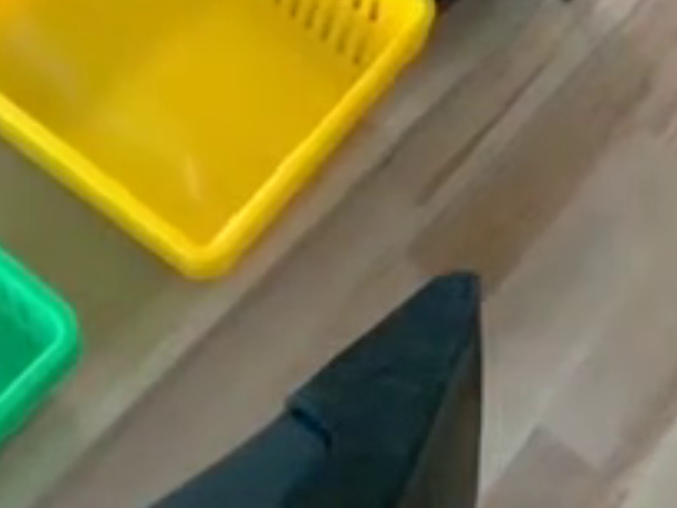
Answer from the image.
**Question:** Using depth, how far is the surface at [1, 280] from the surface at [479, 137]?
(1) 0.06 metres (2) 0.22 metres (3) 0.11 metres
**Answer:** 2

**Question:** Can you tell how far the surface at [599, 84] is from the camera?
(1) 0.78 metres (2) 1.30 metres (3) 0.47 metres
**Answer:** 3

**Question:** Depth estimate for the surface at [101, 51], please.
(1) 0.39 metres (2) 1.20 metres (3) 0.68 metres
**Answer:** 1

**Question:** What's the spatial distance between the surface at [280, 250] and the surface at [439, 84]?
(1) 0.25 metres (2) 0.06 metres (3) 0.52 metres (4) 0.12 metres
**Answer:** 4

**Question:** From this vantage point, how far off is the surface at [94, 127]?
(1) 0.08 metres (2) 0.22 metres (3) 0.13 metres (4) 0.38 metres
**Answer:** 4

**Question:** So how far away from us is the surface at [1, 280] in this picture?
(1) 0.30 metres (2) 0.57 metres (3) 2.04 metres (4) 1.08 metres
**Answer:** 1

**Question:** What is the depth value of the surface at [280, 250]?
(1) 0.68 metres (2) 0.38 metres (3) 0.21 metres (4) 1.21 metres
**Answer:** 2

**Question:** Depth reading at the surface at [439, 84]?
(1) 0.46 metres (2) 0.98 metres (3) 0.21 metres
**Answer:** 1

